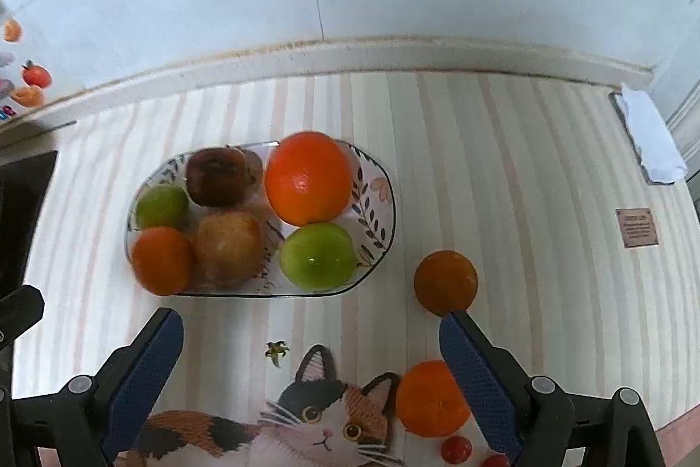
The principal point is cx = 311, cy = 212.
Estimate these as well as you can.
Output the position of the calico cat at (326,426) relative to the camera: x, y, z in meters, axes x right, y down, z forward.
(0.014, 0.179, 0.259)
